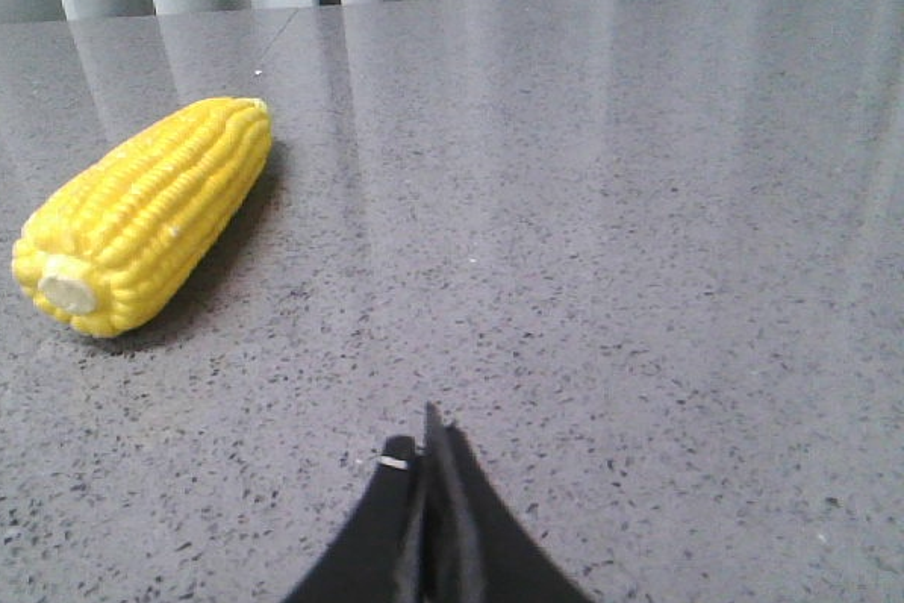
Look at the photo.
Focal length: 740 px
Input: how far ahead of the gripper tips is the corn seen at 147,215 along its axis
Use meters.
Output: 0.139 m
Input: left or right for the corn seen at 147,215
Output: left
